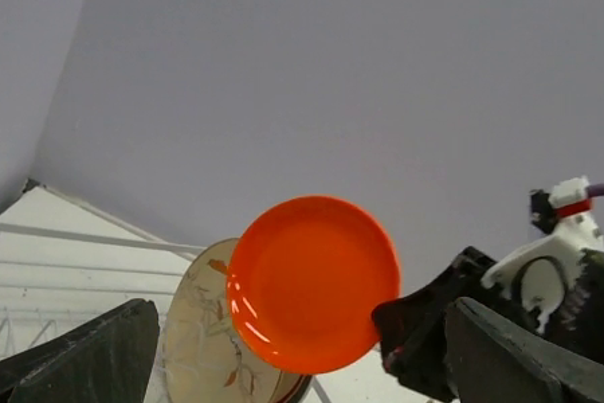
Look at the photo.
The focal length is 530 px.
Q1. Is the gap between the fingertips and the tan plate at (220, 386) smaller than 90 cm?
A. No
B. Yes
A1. B.

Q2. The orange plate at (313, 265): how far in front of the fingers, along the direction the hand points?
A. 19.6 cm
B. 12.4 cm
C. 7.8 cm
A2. A.

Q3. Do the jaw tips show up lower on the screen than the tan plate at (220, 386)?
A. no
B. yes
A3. A.

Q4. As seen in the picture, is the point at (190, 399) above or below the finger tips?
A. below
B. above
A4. A.

